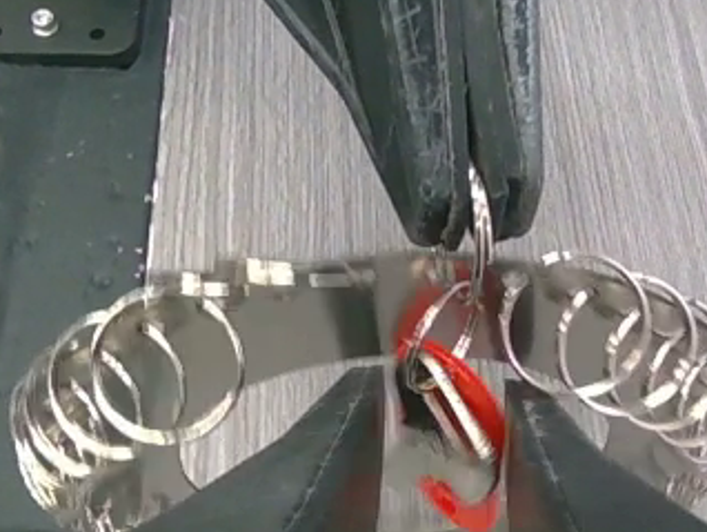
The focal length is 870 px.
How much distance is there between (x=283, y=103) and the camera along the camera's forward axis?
1.190 ft

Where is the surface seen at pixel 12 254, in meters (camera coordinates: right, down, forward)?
(-0.121, -0.004, 0.328)

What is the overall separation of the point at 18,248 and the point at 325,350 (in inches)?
8.81

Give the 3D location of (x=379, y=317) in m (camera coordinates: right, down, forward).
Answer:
(0.004, 0.008, 0.134)

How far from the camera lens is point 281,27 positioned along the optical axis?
381 millimetres

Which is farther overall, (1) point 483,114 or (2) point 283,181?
(2) point 283,181

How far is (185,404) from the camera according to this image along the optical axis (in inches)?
5.76

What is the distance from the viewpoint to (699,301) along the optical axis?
1.057 feet

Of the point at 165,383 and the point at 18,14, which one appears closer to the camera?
the point at 165,383

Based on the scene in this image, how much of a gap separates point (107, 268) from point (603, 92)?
21.4 centimetres

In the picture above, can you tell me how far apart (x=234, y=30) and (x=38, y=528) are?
0.696 ft

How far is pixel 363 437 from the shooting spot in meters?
0.120

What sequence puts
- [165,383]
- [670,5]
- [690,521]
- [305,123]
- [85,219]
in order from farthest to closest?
1. [670,5]
2. [305,123]
3. [85,219]
4. [165,383]
5. [690,521]

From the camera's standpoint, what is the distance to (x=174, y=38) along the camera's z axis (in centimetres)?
37.7

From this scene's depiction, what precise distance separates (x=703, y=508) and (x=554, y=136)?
0.159 metres

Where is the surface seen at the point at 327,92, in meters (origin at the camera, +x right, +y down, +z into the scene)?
(-0.010, -0.071, 0.366)

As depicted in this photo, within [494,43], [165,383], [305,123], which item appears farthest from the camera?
[305,123]

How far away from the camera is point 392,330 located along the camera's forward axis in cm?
13.4

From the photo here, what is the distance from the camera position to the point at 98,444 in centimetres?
14.8

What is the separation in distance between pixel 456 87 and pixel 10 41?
31.1cm

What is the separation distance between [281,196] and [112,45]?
3.81 inches

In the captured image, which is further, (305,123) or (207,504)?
(305,123)

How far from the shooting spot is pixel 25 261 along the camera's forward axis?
12.89 inches
